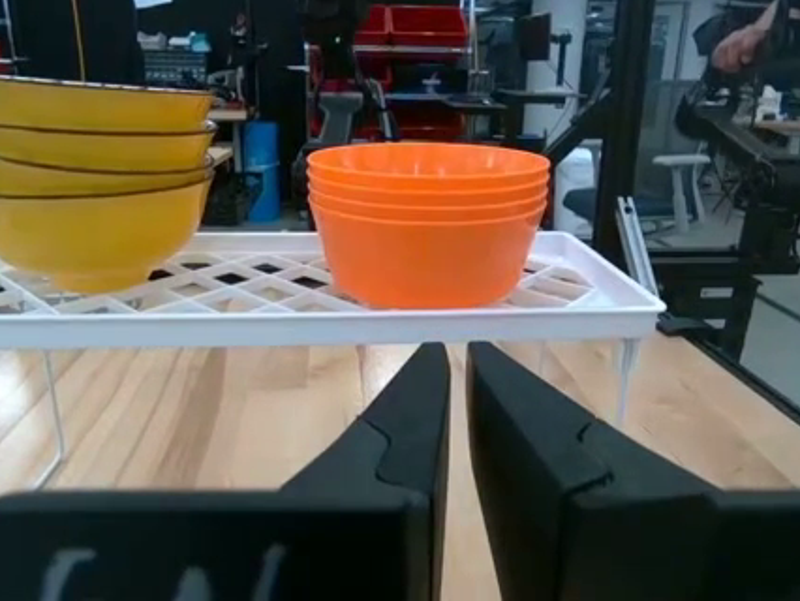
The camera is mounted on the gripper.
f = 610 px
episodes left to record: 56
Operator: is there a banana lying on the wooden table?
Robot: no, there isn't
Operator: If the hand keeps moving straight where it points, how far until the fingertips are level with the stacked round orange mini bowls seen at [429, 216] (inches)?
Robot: 6 inches
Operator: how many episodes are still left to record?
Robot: 56 episodes
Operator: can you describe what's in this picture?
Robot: a black gripper points at a white lattice rack on a wooden table, with stacks of yellow and orange bowls on top and a cluttered lab or workshop behind it.
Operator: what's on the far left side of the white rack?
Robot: a stack of yellow bowls
